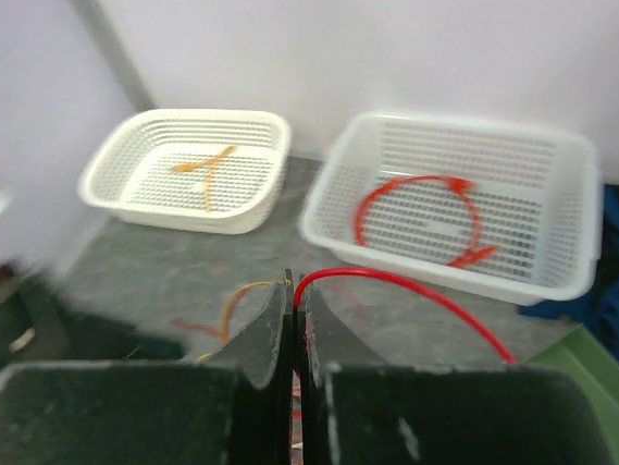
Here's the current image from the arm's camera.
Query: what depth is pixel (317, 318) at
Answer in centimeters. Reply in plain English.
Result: 10.2cm from the camera.
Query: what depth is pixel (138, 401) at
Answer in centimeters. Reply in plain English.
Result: 3.2cm from the camera.
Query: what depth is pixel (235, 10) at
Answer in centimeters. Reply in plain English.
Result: 62.9cm from the camera.
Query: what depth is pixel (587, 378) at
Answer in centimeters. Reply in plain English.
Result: 50.7cm from the camera.
